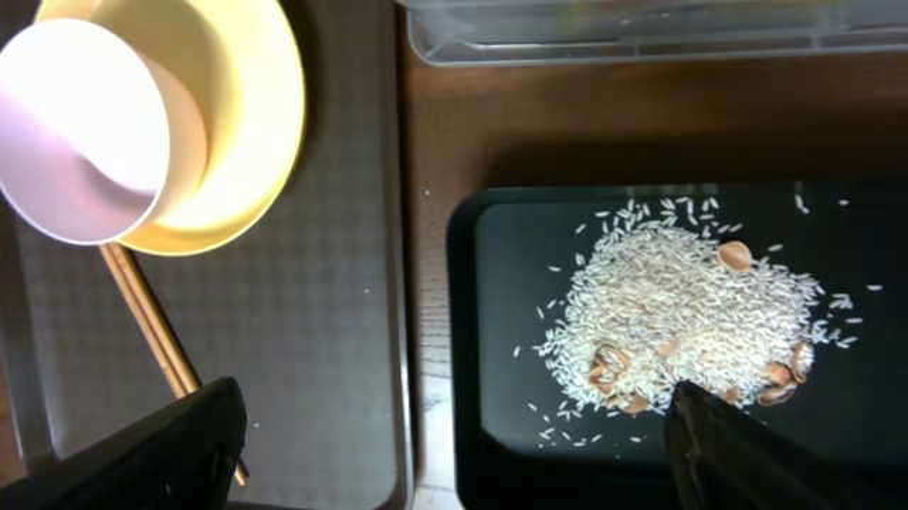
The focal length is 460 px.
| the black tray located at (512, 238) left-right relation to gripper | Right |
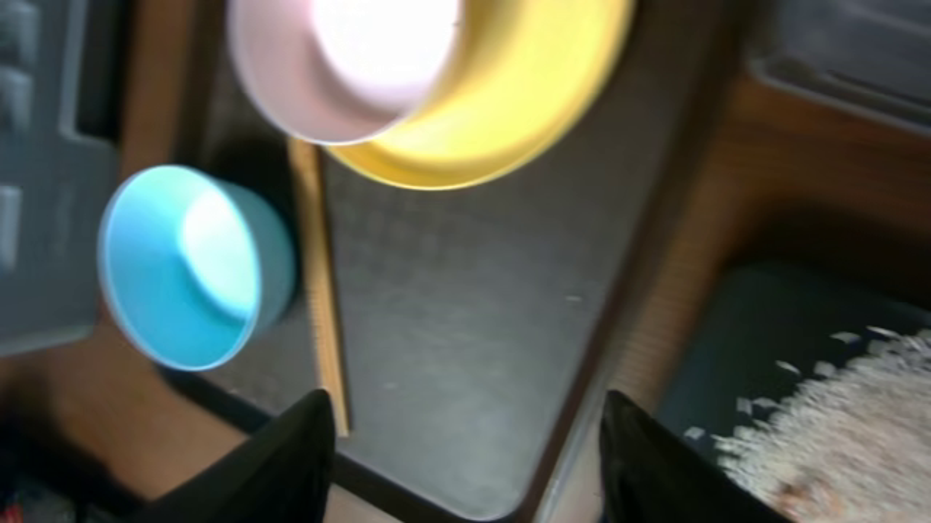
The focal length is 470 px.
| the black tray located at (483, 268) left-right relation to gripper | Right |
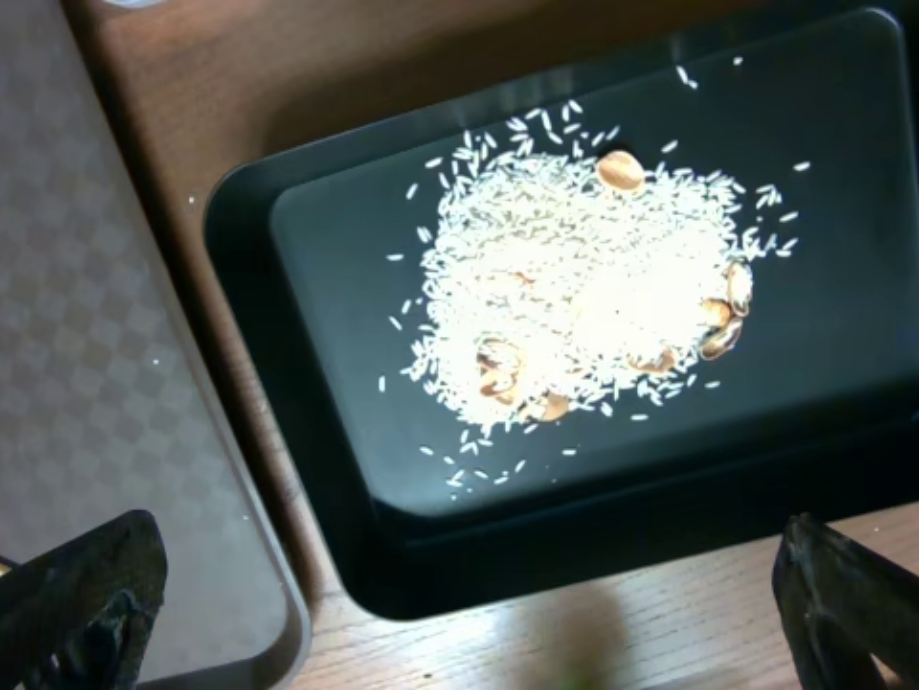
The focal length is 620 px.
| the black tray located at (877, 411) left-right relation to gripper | Right |
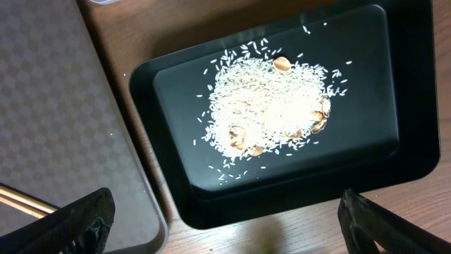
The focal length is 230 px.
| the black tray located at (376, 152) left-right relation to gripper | Right |
